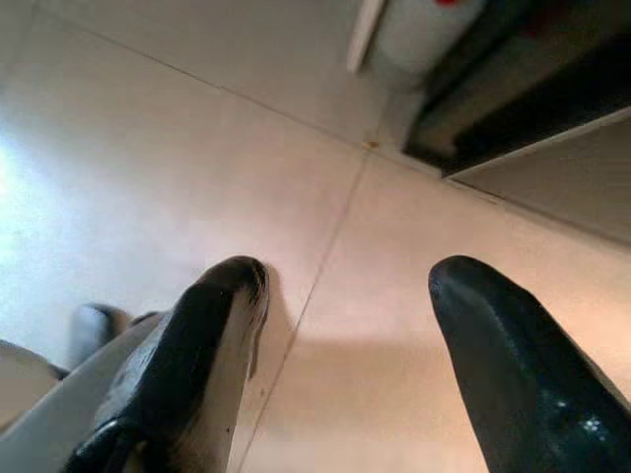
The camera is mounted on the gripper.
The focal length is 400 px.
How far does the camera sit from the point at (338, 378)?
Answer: 66.7 centimeters
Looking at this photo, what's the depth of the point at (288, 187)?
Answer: 65.8 centimeters
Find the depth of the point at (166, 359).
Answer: 6.1 centimeters
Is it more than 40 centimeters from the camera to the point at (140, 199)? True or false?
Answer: True
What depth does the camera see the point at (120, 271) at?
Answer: 64.6 centimeters
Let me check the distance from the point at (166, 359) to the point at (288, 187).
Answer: 60.5 centimeters
